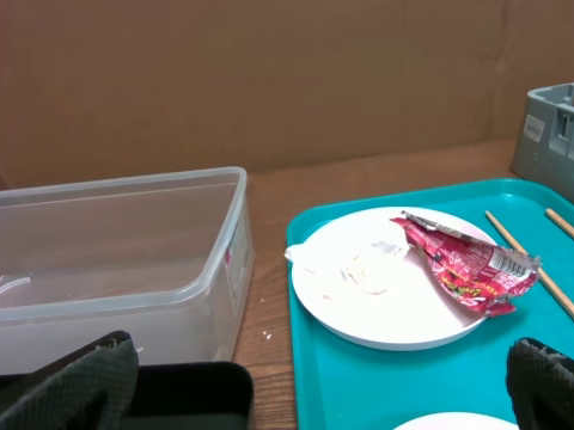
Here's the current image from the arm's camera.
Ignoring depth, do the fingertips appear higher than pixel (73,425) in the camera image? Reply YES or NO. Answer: YES
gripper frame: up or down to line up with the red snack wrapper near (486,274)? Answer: down
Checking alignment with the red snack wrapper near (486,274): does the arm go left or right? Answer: right
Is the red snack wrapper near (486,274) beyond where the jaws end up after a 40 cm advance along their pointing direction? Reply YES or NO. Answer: NO
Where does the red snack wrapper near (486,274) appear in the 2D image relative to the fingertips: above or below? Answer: above
